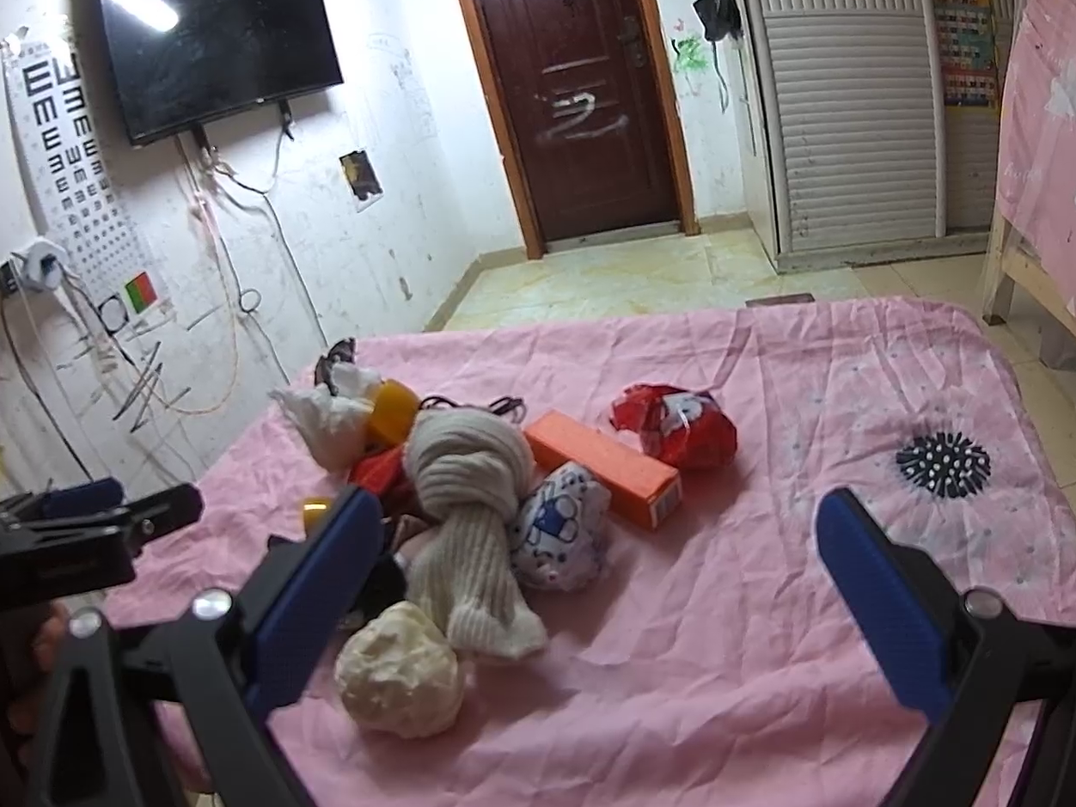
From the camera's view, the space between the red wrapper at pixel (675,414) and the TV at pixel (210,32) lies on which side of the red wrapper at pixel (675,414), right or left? left
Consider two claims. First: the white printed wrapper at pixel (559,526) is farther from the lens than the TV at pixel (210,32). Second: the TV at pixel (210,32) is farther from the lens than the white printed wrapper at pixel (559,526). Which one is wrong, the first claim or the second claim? the first claim
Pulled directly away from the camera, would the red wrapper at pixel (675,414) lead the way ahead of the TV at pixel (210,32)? no
